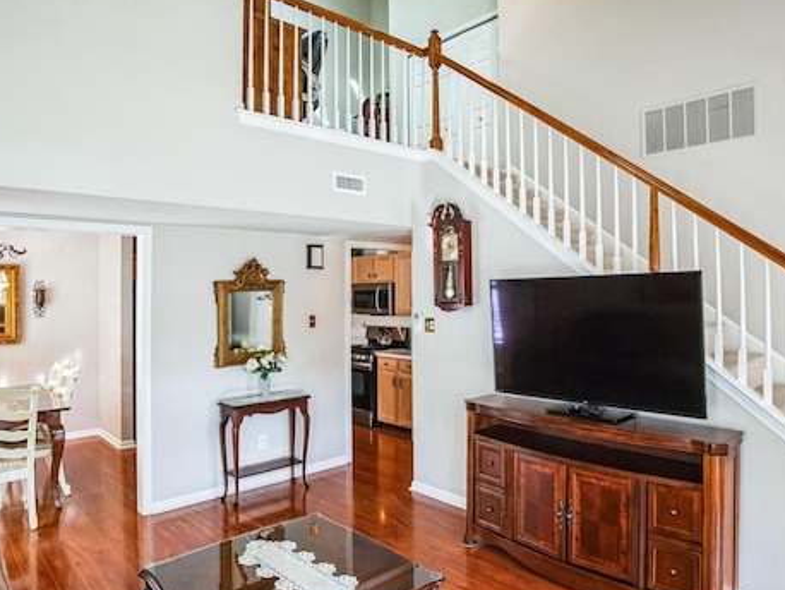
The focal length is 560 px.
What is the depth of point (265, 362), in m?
4.90
